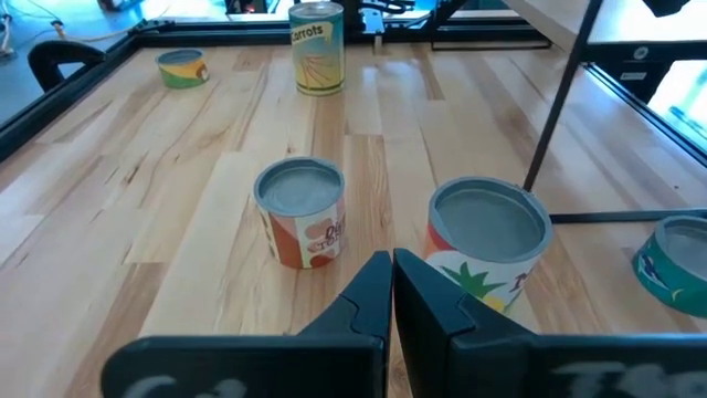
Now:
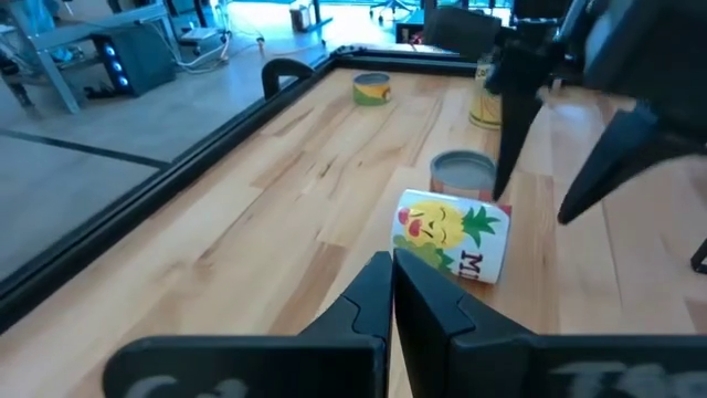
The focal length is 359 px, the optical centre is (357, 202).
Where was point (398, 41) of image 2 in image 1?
[230, 14]
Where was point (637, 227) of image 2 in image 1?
[458, 169]
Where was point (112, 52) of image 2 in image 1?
out of view
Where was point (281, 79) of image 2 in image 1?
[62, 67]
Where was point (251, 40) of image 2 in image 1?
[43, 24]
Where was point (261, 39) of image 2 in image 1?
[57, 22]
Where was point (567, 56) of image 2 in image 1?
moved
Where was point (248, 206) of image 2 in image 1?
[21, 242]
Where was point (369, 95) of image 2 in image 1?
[181, 76]
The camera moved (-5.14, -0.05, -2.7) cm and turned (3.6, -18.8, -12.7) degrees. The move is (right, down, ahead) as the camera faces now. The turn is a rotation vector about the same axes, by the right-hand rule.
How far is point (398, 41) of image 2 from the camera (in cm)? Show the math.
Match in image 1: (230, 14)
Lens distortion: small
Corrected for the turn = (230, 14) rotated by (-3.6, 18.8, 12.7) degrees = (392, 40)
Parallax in x = 392 - 398 = -6 px, too small to triangulate
Estimated depth: about 252.5 cm
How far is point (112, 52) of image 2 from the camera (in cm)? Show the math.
Match in image 1: out of view, so can't triangulate
Estimated depth: about 289.2 cm
